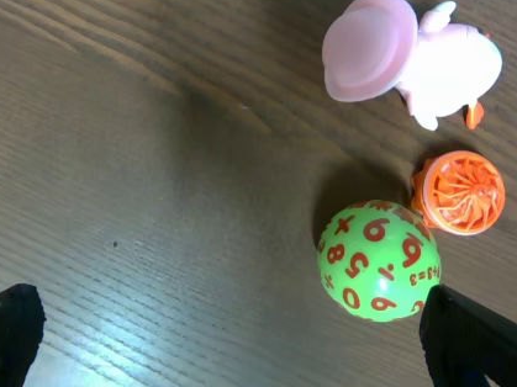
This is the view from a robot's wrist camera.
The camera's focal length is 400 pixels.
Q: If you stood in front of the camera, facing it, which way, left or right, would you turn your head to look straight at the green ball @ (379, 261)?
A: left
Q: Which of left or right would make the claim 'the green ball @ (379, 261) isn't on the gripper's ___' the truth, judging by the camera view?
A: left
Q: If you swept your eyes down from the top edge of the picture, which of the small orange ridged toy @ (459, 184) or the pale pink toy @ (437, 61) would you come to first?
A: the pale pink toy
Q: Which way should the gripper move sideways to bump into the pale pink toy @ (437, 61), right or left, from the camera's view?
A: right
